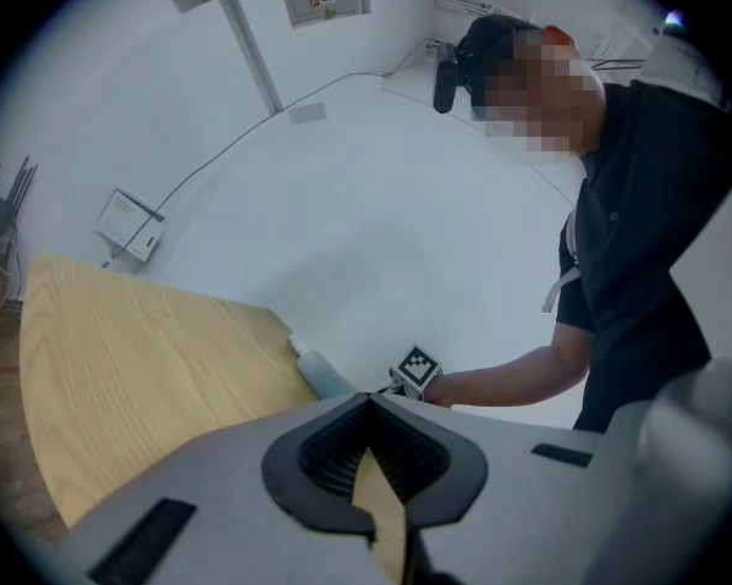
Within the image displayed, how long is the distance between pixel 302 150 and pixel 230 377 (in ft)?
3.174

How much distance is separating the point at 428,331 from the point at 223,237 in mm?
919

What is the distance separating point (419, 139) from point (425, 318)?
0.846 meters

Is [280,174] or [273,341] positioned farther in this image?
[280,174]

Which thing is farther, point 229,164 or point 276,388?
point 229,164

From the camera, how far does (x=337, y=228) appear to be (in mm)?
666

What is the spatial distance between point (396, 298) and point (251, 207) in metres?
0.728

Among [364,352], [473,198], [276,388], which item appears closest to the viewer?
[276,388]

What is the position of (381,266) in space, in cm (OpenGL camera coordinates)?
(5.5, 8.9, -63.5)

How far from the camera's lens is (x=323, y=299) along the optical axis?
0.623 m

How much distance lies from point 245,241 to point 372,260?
1.737ft

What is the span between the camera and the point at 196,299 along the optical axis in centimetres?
29.6

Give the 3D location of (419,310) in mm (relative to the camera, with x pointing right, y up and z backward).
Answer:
(181, -61, -605)

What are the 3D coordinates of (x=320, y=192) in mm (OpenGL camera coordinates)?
(-184, 411, -696)

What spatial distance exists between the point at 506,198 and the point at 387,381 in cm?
92.4

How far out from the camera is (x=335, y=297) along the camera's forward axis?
623 mm

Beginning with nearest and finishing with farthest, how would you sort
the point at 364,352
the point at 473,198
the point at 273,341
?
the point at 273,341 < the point at 364,352 < the point at 473,198

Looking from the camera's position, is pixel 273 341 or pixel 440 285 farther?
pixel 440 285

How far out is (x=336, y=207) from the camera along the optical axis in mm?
682

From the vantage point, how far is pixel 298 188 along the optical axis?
703 mm

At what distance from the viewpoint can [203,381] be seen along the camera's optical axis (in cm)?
17.7

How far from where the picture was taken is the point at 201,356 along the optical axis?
0.207m

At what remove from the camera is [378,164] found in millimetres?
714
